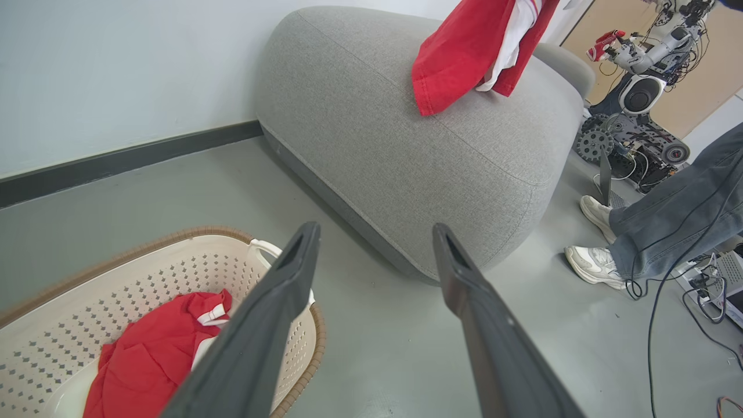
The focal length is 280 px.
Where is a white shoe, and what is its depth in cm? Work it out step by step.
Location: (592, 260)
Edges: (591, 283), (599, 247)
Apparent size = √((599 − 591)² + (283 − 247)²) = 37 px
True size ≈ 11.5 cm
Distance from the camera = focal length × true size ÷ apparent size = 280 × 11.5 ÷ 37 = 87.0 cm
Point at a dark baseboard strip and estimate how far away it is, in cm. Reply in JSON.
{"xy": [125, 157], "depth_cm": 48.0}
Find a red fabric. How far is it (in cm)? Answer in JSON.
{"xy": [145, 361], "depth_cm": 31.5}
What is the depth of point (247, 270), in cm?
38.8
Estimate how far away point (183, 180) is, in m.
0.531
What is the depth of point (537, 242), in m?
0.890
